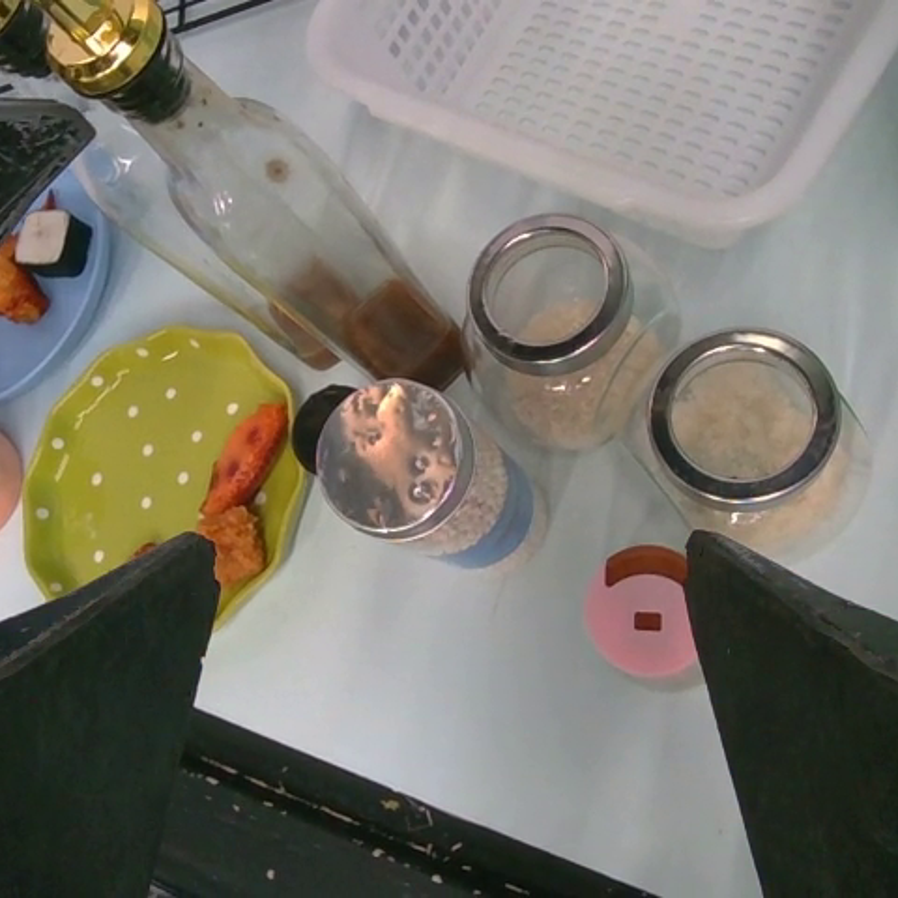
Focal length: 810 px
**Question:** If a waterline drawn on the image rose steadily from its bottom edge, which of the metal-lidded jar located at (x=420, y=468) or the pink-lidded shaker located at (x=644, y=614) would it reach first?
**Answer:** the pink-lidded shaker

**Question:** If you slide a card upward over the picture from the bottom, which of the metal-lidded jar located at (x=420, y=468) or the pink-lidded shaker located at (x=644, y=614) disappears sooner?
**Answer:** the pink-lidded shaker

**Question:** Which half of the photo should I crop off to keep the pink-lidded shaker located at (x=644, y=614), right or left?
**Answer:** left

**Question:** One statement says the pink-lidded shaker located at (x=644, y=614) is right of the image centre; another says it is left. Which should be rejected, the second or the first?
**Answer:** the second

